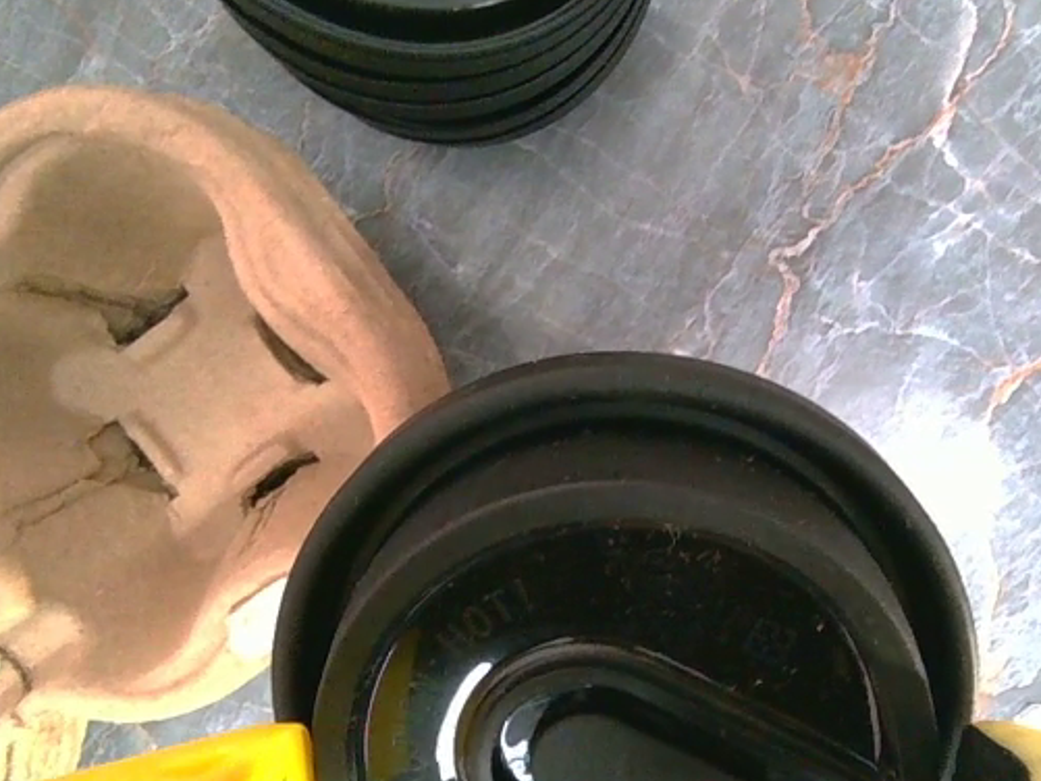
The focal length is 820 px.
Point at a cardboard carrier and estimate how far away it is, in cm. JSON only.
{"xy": [146, 381], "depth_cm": 18.7}
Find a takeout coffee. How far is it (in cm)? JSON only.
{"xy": [622, 674], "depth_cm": 9.1}
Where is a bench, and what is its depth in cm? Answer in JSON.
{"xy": [1037, 173], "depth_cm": 19.8}
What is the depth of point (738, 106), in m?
0.198
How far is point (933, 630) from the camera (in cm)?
10.3
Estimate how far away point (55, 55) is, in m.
0.200
